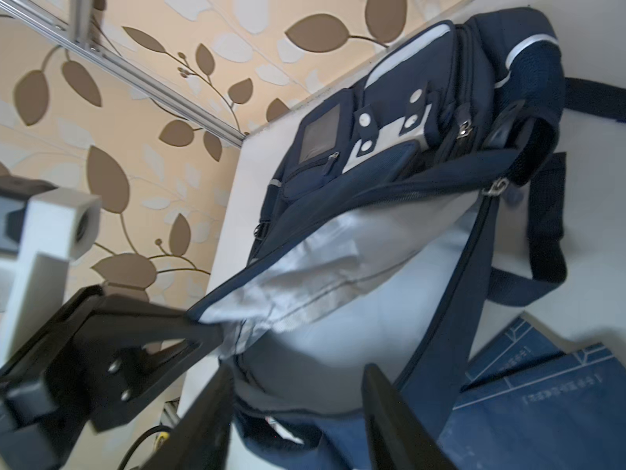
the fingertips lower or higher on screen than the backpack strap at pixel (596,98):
lower
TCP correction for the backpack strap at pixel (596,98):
264 mm right, 82 mm up
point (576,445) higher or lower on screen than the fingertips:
lower
